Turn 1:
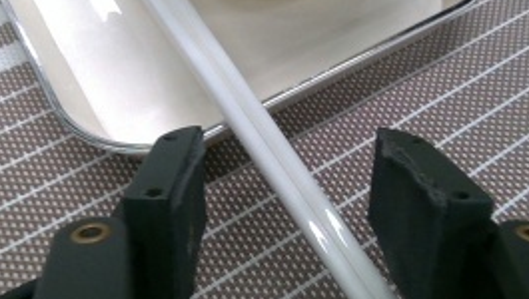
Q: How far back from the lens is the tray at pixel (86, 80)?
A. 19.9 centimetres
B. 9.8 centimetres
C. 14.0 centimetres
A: C
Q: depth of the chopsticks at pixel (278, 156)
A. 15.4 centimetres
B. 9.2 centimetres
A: B
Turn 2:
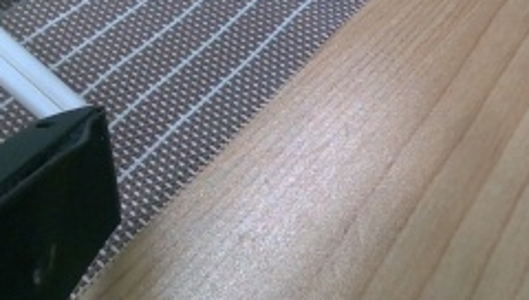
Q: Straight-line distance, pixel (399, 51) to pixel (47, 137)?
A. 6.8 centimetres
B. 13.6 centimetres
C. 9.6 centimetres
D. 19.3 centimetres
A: C
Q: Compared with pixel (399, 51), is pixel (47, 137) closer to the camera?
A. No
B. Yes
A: B
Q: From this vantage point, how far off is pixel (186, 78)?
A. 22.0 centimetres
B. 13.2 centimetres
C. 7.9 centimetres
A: B
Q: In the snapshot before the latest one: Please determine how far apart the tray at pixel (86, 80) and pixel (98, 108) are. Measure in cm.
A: 1.2 centimetres
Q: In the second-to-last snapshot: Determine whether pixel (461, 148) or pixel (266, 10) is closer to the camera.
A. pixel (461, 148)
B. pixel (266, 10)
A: A
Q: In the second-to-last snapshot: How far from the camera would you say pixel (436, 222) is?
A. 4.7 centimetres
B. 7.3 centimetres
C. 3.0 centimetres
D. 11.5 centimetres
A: B
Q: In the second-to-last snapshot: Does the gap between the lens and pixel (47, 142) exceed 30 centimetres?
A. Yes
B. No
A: B
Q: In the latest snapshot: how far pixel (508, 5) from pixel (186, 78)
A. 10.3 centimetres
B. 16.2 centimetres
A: A
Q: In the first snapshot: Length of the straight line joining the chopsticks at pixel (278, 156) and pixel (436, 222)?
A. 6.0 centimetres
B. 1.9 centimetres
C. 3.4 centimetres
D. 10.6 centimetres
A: C
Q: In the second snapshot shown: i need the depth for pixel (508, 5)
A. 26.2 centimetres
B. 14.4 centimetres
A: B
